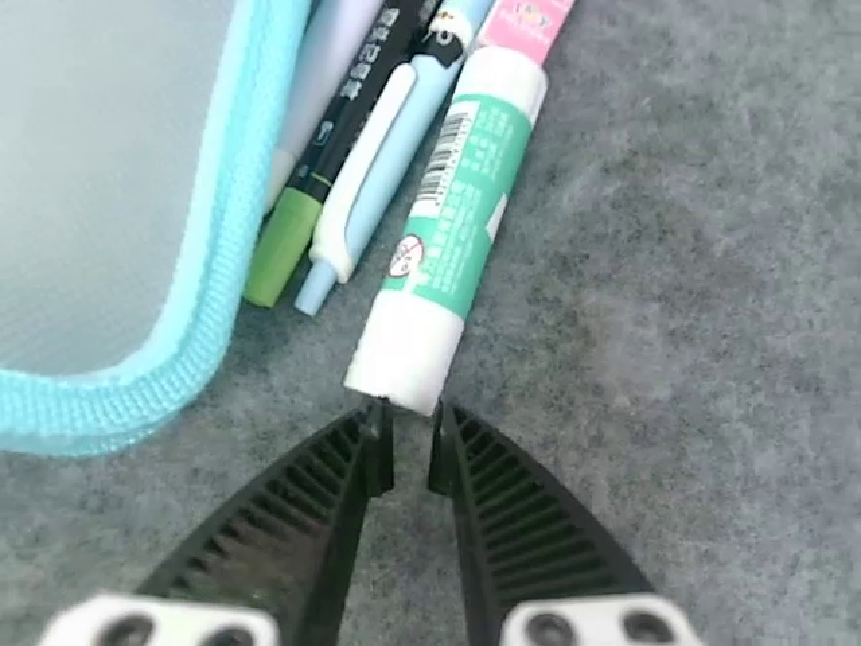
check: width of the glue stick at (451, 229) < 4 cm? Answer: Yes
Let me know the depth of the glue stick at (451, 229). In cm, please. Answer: 13.1 cm
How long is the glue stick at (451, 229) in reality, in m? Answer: 0.083 m
